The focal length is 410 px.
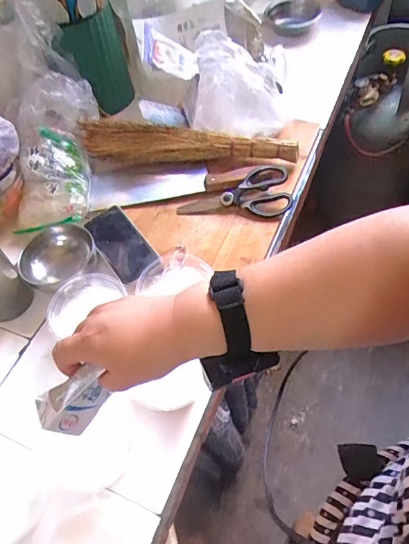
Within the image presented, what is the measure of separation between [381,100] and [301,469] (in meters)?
1.132

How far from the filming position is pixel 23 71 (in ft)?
2.485

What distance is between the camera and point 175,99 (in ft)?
2.942

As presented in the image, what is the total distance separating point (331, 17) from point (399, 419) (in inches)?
45.42

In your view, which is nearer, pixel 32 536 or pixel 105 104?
pixel 32 536

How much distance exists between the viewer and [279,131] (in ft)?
2.638

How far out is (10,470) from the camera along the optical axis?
532 mm

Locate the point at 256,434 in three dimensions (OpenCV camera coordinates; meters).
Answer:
(0.162, 0.506, 1.273)

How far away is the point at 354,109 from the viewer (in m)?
1.155

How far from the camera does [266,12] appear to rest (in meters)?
1.005

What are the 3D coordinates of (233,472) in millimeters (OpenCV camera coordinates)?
(86, 603, 1232)

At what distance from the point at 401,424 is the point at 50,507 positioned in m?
1.125

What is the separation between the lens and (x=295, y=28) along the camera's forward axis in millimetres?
1032

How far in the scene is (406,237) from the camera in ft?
0.958

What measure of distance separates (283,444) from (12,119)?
1.129 metres

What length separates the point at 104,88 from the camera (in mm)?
858

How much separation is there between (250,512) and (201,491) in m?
0.152

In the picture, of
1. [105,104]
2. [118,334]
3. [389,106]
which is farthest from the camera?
[389,106]

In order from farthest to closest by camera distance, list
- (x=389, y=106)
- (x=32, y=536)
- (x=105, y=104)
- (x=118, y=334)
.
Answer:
1. (x=389, y=106)
2. (x=105, y=104)
3. (x=32, y=536)
4. (x=118, y=334)

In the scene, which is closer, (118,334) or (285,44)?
(118,334)

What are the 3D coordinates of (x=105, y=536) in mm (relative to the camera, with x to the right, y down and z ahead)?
(-111, 298, 463)

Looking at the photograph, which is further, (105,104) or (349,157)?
(349,157)

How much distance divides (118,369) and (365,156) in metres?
1.078
